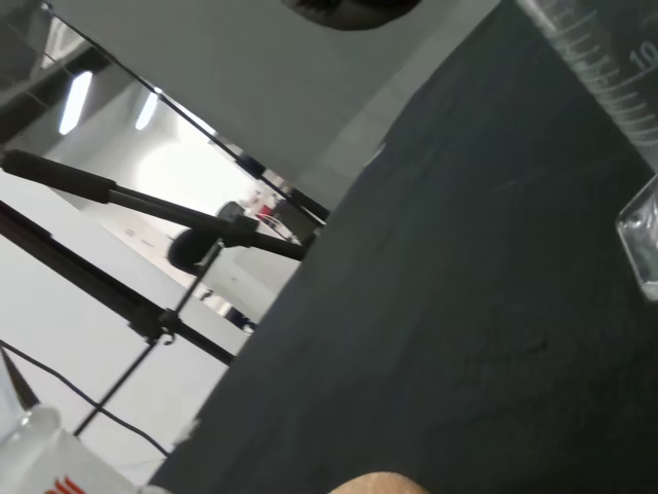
Relative to the cylinder @ x=607, y=72, how far back does the spot at pixel x=524, y=421 sit? In cm, please. Reply in plain English. I'd say 4.2 centimetres.
depth of the spot at pixel x=116, y=32
In cm, please. Reply in plain English. Roughly 216.4 centimetres.
Who is nearer to the camera, the spot at pixel x=200, y=24 or the spot at pixel x=387, y=329? Reply in plain English. The spot at pixel x=387, y=329, I think.
the spot at pixel x=197, y=314 or the spot at pixel x=297, y=465 nearer to camera
Reply in plain English. The spot at pixel x=297, y=465 is nearer.
